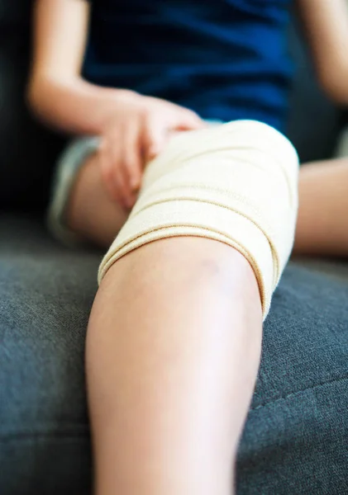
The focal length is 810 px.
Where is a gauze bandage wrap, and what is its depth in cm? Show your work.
Location: (221, 196)
Edge pixels: (134, 208), (296, 188)
Size in the image = √((296 − 134)² + (208 − 188)²) = 163 px
True size ≈ 10.5 cm
Depth = focal length × true size ÷ size in the image = 810 × 10.5 ÷ 163 = 52.2 cm
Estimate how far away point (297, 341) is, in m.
0.528
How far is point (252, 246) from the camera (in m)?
0.490
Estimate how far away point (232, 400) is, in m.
0.446
